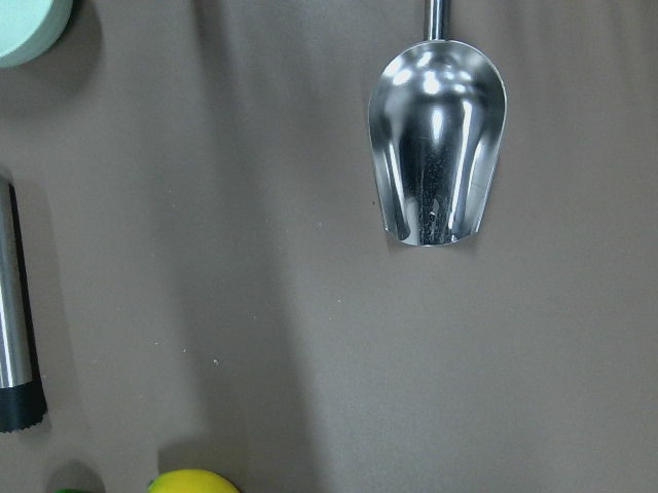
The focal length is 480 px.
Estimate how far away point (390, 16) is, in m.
0.370
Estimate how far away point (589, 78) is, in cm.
36.3
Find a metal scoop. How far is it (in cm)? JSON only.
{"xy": [437, 102], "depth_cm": 33.9}
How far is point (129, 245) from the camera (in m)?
0.388
